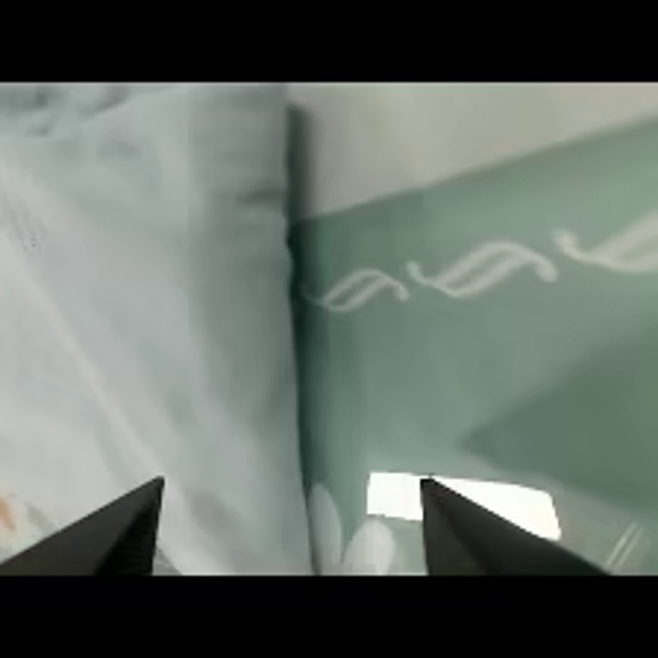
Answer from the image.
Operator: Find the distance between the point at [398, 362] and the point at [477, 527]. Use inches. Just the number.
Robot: 1.8
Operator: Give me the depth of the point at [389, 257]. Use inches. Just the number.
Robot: 6.5
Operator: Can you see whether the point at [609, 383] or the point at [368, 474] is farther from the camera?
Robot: point at [368, 474]
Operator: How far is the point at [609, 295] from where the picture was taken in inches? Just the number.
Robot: 5.2
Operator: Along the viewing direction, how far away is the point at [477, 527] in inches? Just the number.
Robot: 6.2
